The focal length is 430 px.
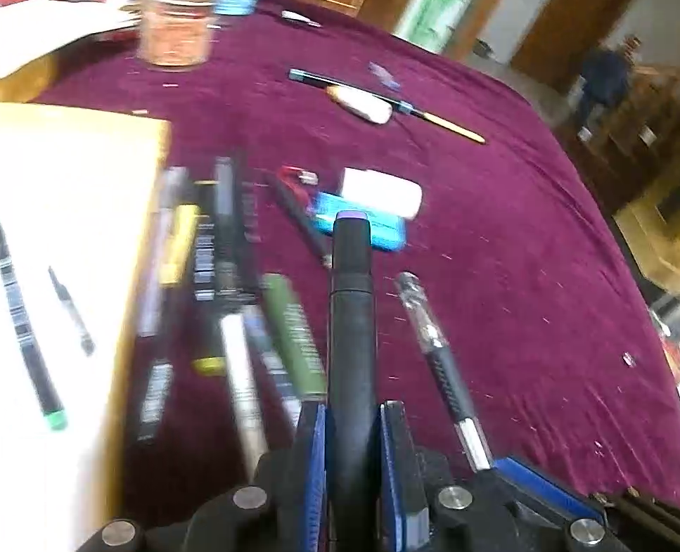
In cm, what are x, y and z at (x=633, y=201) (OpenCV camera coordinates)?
(166.5, -45.3, 203.8)

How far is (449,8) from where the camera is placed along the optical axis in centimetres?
124.1

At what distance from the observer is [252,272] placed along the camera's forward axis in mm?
254

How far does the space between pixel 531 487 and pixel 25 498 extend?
20.9 centimetres

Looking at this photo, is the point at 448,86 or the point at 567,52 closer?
the point at 448,86

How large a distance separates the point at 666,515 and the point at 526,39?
5.09 meters

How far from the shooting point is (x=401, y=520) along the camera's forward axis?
0.231 feet

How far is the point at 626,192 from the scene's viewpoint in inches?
97.32

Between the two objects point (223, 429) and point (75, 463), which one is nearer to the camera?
point (75, 463)

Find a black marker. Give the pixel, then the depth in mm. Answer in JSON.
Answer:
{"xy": [350, 335], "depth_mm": 126}

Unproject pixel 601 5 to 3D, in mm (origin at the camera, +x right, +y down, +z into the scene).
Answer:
(2852, -3068, 3478)

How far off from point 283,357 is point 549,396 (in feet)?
0.68

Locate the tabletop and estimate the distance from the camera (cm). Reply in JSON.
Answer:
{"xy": [512, 291], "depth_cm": 35.9}

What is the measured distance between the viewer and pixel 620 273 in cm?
47.9

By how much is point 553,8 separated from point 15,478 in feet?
17.19

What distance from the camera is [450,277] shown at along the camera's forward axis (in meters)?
0.34

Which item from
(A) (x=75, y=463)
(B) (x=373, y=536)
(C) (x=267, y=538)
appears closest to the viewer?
(C) (x=267, y=538)

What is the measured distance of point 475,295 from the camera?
335mm

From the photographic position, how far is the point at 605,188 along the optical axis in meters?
2.56
